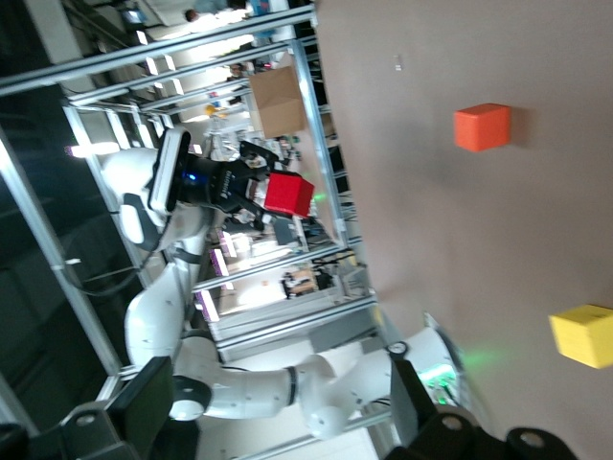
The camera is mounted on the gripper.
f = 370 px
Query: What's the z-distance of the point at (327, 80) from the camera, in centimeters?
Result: Approximately 134.7 centimeters
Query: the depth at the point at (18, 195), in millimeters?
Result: Approximately 1332 millimeters
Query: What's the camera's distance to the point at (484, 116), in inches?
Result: Approximately 18.4 inches
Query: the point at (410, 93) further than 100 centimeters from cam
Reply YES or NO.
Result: NO
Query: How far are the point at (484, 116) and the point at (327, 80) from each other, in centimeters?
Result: Approximately 98.2 centimeters
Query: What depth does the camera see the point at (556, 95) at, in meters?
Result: Approximately 0.394 meters
